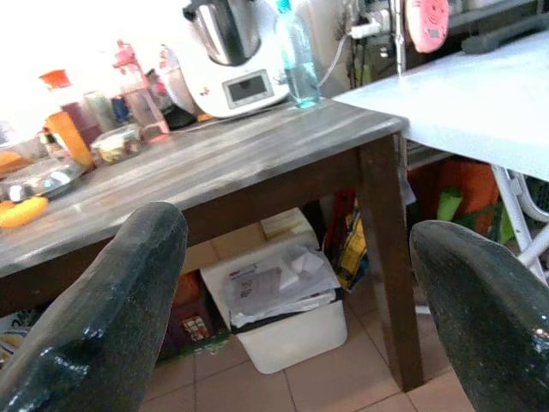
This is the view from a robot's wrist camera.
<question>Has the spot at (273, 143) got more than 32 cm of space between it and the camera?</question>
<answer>yes</answer>
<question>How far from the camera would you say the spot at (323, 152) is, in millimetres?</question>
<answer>~521 mm</answer>
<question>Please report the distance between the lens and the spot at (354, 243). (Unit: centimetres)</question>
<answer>~101.4 cm</answer>
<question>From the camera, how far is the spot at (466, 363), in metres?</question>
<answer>~0.077 m</answer>
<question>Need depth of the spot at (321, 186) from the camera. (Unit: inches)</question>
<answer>~21.9 in</answer>
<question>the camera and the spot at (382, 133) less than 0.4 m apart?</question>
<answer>no</answer>
